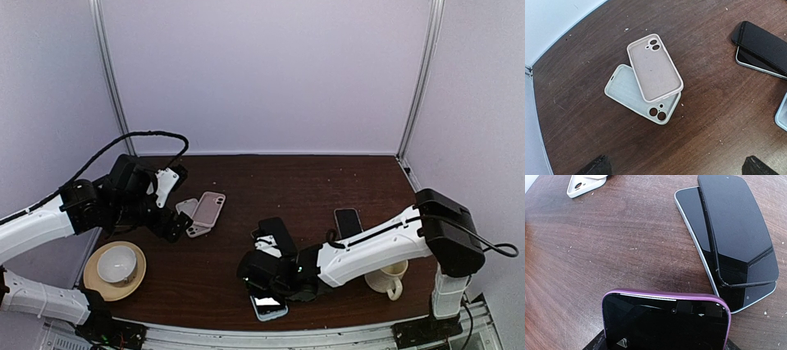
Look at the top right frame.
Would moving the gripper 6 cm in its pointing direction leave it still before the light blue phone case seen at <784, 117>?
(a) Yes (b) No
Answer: a
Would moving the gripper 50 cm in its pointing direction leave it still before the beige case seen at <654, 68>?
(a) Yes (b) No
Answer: b
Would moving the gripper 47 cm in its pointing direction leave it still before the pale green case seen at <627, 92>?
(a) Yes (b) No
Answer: b
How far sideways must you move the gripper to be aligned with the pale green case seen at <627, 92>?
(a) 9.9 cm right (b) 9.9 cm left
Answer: b
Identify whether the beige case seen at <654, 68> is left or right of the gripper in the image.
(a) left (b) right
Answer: a
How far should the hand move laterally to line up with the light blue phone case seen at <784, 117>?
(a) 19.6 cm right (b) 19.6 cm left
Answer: a
